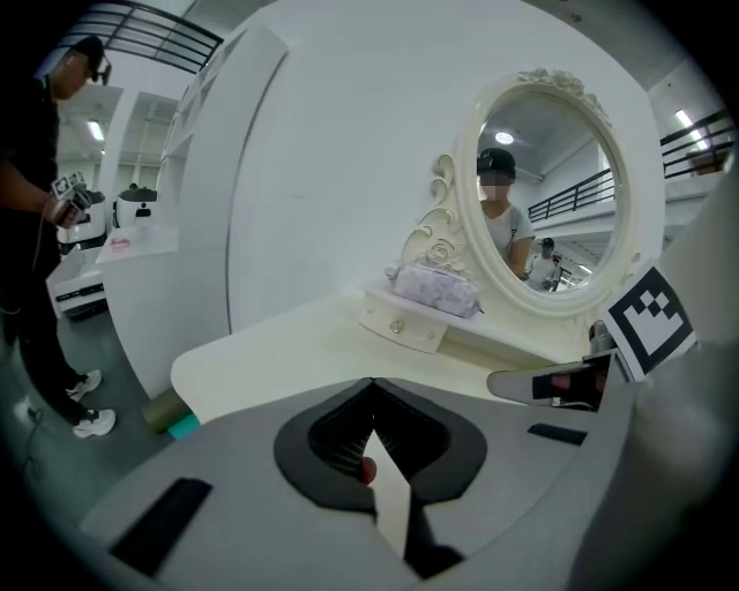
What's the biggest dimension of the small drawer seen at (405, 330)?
16.1 centimeters.
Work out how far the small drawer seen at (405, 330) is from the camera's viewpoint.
31.9 centimeters.
